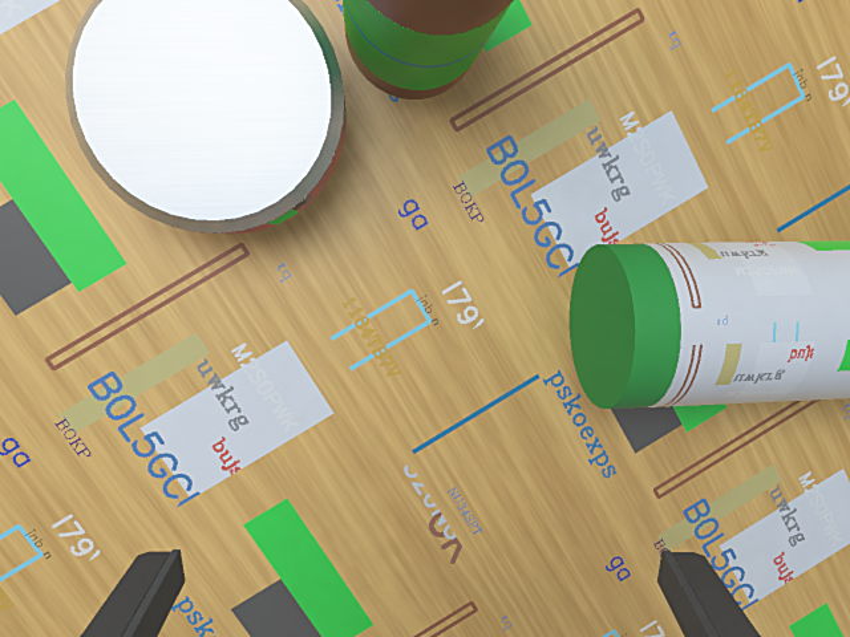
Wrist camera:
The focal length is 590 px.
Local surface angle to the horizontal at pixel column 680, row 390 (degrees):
41
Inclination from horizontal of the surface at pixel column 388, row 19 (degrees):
89
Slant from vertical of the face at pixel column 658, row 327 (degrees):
82
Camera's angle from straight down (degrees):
10
